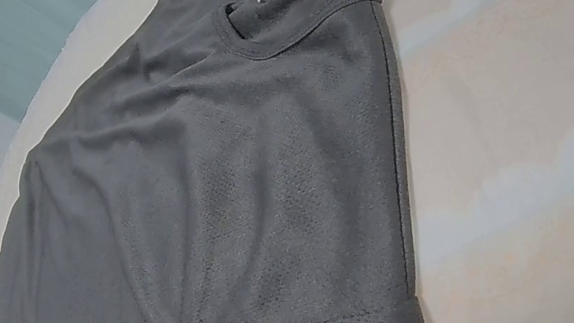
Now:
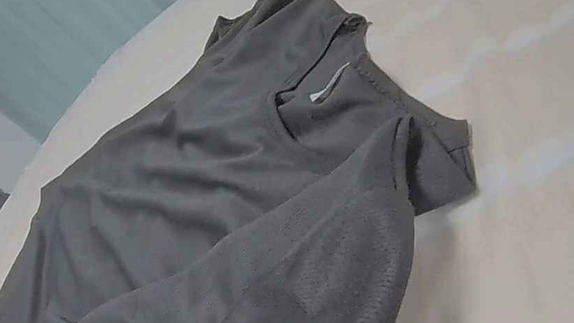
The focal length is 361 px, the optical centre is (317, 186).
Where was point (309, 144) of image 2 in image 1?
[257, 39]
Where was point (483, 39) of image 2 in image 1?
out of view
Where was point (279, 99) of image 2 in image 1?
[229, 8]
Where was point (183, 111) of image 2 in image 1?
[145, 44]
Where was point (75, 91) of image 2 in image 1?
[47, 68]
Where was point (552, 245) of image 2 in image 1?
[483, 66]
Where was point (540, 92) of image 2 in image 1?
out of view
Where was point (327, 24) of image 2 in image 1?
out of view
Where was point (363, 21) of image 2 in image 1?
out of view
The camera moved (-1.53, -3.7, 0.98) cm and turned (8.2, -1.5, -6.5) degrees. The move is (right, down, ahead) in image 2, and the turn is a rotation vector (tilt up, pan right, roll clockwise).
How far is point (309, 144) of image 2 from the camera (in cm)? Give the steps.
Match in image 1: (257, 39)
Lens distortion: too large to triangulate
Depth ≈ 19.6 cm
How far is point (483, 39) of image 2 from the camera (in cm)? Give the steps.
Match in image 1: out of view, so can't triangulate
Depth ≈ 18.4 cm
